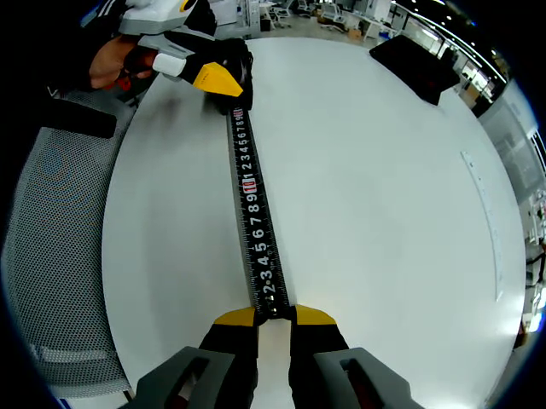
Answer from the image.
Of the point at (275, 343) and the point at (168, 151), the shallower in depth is the point at (275, 343).
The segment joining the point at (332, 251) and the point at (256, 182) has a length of 8.3 centimetres.
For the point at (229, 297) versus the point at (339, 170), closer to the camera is the point at (229, 297).
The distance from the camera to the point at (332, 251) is 14.2 centimetres.
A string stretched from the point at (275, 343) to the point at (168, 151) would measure 22.4 centimetres.
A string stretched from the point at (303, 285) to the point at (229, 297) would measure 5.9 centimetres.
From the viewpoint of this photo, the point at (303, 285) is 13.4 centimetres away.
